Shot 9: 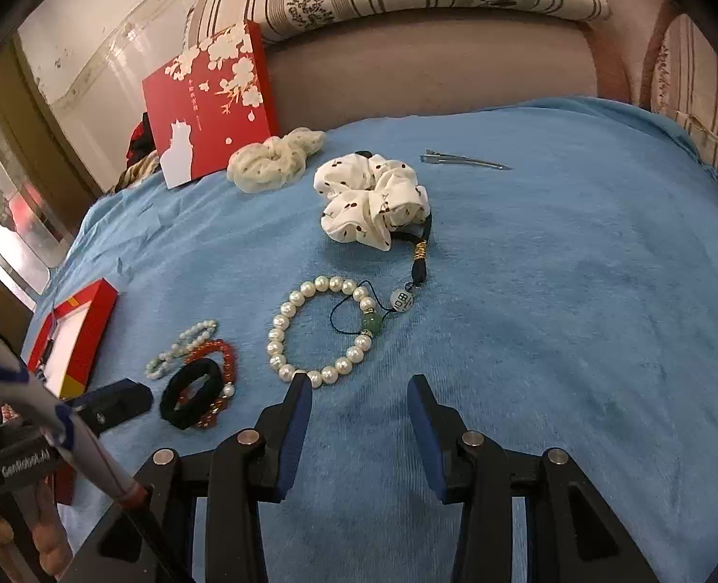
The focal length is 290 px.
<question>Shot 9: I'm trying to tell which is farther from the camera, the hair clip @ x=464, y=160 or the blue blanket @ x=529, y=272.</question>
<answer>hair clip</answer>
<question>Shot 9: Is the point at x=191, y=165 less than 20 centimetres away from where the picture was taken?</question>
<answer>Nope</answer>
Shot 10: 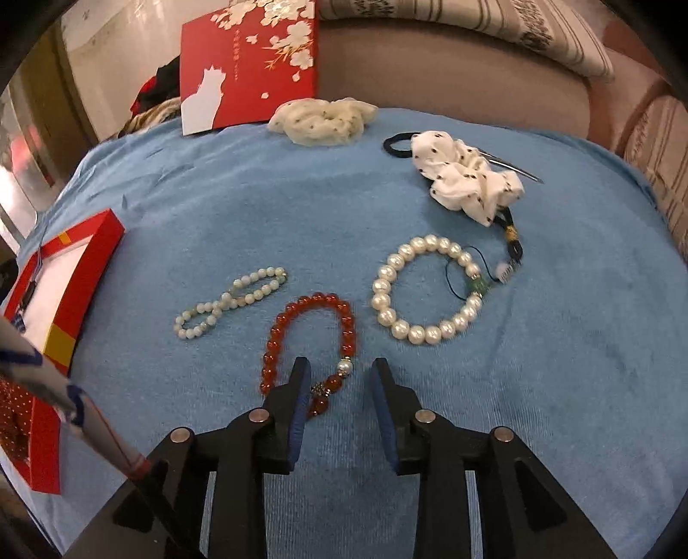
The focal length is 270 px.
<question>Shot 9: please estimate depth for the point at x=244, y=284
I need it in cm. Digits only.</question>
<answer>21</answer>
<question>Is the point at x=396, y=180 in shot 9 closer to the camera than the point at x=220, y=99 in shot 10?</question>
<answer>Yep</answer>
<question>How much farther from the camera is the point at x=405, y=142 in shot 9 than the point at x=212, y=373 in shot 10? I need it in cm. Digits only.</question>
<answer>18</answer>
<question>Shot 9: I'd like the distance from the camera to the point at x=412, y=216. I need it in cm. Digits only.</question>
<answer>18</answer>
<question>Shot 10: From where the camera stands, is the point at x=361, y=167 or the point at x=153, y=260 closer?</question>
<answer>point at x=153, y=260</answer>
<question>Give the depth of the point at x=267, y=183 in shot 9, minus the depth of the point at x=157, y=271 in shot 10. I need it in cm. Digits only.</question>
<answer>14</answer>
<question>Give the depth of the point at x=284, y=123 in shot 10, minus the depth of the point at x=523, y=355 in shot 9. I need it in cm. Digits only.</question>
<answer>11</answer>
